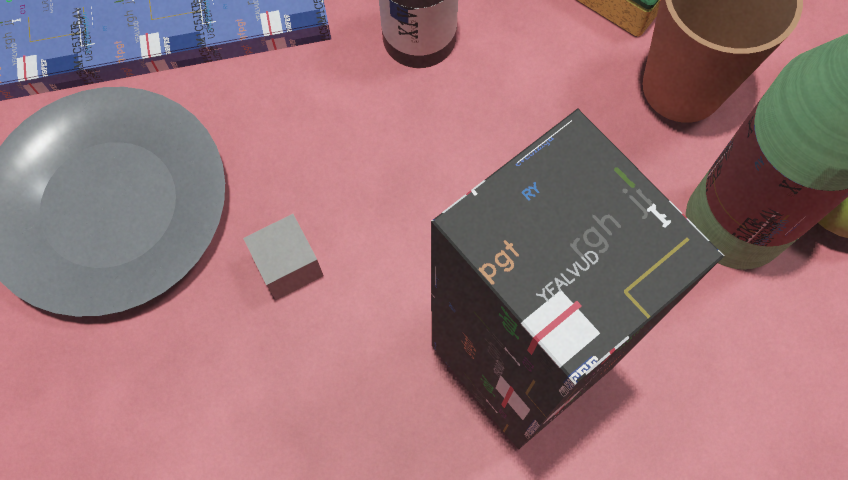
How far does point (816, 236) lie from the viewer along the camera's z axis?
1.643 ft

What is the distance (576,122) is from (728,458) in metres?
0.242

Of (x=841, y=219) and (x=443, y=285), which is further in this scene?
(x=841, y=219)

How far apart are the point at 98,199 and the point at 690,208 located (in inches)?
13.55

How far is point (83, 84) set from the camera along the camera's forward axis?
53.7 centimetres

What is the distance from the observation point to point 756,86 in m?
0.534

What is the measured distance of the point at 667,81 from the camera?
490mm

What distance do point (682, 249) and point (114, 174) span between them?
352 mm

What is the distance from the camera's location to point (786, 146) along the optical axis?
37.4 cm

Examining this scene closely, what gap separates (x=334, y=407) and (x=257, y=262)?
0.089 meters

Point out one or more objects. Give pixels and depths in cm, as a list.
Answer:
- box (556,274): 29.0 cm
- plate (106,200): 50.8 cm

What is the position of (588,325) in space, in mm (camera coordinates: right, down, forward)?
(54, 28, 284)

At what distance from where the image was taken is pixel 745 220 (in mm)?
439

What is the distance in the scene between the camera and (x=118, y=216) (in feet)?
1.655

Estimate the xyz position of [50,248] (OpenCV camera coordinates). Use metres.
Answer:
(-0.215, 0.005, 0.497)

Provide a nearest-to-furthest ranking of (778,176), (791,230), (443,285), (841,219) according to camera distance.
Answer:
(443,285) → (778,176) → (791,230) → (841,219)

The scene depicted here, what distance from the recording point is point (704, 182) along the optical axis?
474 mm

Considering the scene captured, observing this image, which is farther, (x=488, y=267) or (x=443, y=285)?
(x=443, y=285)
